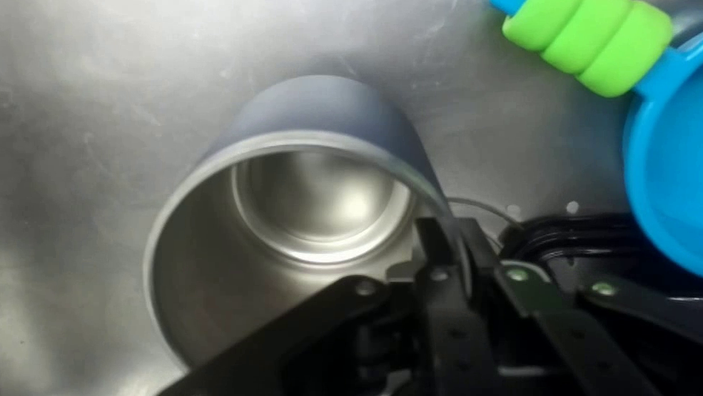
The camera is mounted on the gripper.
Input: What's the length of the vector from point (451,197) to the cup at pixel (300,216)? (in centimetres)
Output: 8.2 cm.
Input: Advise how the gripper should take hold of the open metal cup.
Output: Pinch the cup's rim with one finger inside and one outside, then lift gently.
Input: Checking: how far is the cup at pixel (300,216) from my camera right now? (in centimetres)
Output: 23.2 cm.
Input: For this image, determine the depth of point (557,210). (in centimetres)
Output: 26.7 cm.
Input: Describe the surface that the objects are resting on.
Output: A scuffed grey metal surface
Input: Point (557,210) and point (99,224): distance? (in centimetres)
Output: 24.2 cm.
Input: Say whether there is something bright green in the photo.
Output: Yes, there is.
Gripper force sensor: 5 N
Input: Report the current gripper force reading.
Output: 5 N
